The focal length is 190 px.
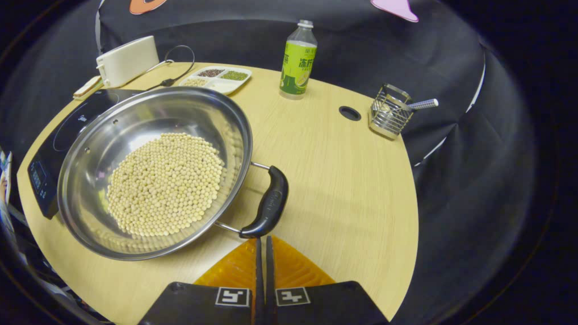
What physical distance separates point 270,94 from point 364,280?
44.8 centimetres

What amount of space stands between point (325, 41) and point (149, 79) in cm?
59.5

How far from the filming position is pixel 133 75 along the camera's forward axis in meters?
0.378

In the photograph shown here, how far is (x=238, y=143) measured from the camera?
0.212 meters

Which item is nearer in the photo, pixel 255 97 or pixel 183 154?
pixel 183 154

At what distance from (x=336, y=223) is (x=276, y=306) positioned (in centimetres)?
18.9

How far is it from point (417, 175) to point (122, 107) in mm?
1209

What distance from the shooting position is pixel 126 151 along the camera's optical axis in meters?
0.210

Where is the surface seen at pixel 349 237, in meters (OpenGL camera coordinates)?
(0.085, -0.112, -0.218)

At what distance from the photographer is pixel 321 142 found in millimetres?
327

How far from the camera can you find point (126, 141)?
8.39 inches

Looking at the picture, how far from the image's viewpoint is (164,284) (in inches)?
4.96

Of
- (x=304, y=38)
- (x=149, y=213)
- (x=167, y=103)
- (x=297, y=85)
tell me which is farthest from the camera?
(x=297, y=85)

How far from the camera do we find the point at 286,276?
86 millimetres

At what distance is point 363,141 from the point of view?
35.6 cm

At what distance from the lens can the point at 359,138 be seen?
35.8cm

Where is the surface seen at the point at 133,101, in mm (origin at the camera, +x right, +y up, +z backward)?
(-250, 119, -204)

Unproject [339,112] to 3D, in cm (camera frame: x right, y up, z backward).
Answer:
(12.4, 13.4, -41.1)

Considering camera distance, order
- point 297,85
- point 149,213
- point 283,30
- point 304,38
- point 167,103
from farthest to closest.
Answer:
point 283,30, point 297,85, point 304,38, point 167,103, point 149,213

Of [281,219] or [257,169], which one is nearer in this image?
[281,219]

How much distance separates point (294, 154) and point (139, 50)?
651 mm

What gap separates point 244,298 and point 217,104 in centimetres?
25.7

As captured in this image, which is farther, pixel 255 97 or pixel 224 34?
pixel 224 34
